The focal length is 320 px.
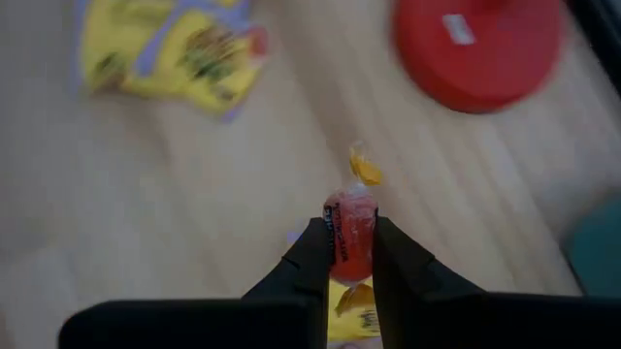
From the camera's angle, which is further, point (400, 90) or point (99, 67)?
point (400, 90)

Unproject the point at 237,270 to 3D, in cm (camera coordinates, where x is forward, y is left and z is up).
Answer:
(22.6, 5.4, -6.8)

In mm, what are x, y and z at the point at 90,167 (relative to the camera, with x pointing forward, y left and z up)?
(224, 159, 6)

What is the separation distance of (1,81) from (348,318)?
0.299 m

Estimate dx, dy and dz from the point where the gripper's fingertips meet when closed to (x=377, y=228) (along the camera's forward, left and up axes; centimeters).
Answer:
(-1.6, -0.9, 0.3)

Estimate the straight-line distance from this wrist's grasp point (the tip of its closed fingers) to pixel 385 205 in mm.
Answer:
146

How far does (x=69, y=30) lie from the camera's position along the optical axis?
23.6 centimetres

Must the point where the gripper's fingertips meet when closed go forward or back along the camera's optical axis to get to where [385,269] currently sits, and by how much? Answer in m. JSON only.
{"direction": "back", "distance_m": 0.030}

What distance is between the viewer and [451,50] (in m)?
0.245

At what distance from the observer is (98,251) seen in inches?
8.52

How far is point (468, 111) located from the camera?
266 millimetres

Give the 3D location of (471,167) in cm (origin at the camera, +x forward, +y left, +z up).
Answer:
(26.2, -13.2, 0.7)

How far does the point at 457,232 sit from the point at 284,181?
144mm

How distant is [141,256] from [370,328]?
169 mm

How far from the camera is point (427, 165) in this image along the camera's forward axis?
25.7 cm

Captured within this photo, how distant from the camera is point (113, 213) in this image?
0.221 meters

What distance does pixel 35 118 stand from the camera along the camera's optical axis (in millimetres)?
224

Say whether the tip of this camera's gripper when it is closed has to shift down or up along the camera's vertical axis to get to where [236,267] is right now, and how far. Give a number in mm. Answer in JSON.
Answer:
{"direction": "down", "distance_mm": 47}

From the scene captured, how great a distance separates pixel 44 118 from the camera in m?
0.225

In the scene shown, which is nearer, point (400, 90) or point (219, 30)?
point (219, 30)

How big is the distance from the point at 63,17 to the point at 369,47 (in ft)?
0.784

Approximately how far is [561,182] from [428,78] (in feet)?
0.494

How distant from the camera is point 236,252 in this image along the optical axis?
22.8 cm

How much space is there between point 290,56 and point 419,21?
105mm

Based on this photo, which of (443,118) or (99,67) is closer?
(99,67)
